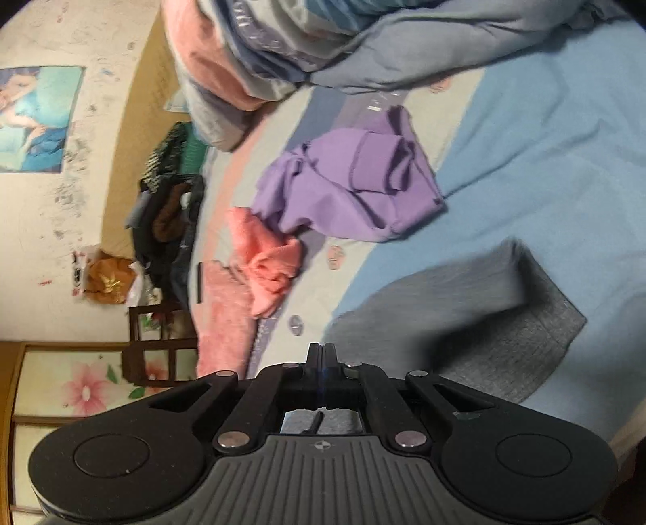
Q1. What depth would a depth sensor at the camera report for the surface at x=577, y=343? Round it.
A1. 7 inches

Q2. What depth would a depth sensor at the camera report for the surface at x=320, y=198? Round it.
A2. 17 inches

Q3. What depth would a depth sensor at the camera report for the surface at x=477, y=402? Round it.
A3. 3 inches

